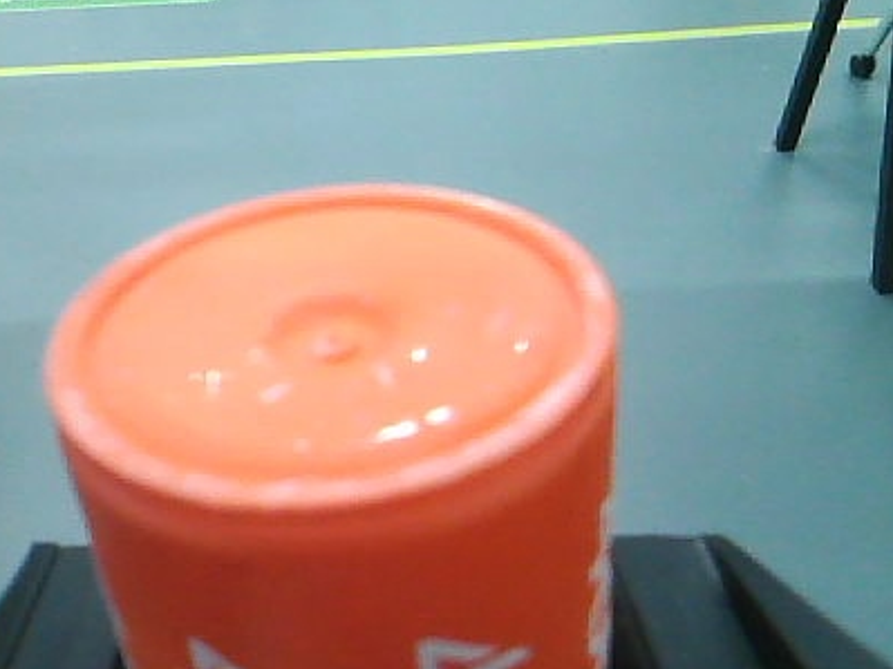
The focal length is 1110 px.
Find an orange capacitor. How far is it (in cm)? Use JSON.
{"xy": [332, 399], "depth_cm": 7.9}
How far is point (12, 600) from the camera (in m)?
0.098
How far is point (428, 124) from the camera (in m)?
2.550
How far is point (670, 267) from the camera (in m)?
1.991
